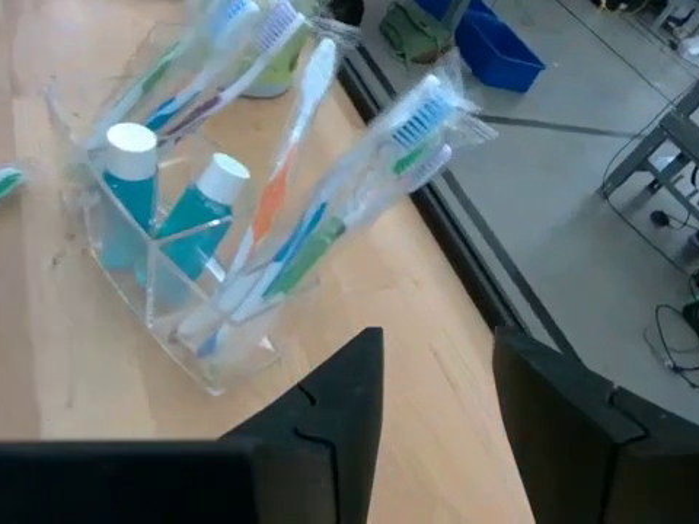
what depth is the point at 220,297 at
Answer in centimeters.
It's about 24.7 cm away.
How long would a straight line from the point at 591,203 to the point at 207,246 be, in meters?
Roughly 2.551 m.
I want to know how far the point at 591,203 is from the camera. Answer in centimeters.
The camera is 239.8 cm from the point at 591,203.
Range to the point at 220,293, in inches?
9.8 in or so.
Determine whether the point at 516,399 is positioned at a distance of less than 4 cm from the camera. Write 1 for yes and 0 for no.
0
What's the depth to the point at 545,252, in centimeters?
Maybe 197.8 cm.
